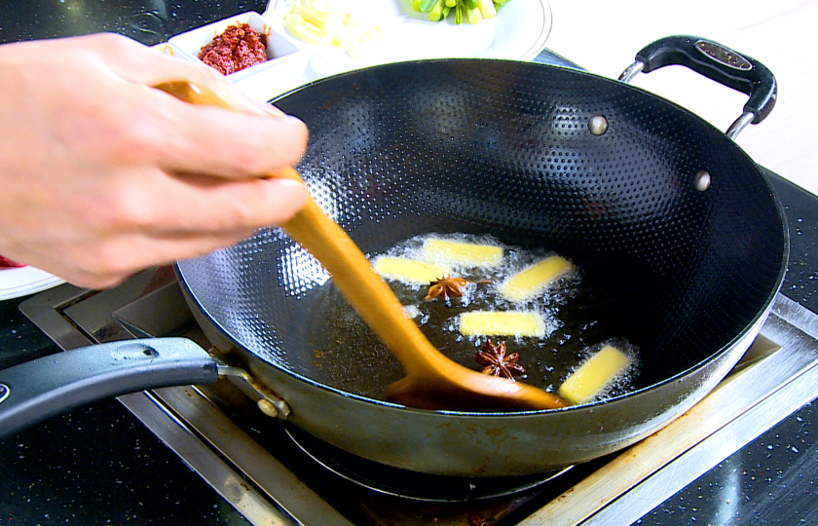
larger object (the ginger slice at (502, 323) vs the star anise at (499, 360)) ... ginger slice
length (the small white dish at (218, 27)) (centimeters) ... 10.1
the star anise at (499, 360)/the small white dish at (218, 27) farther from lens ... small white dish
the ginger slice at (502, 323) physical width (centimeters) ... 1.4
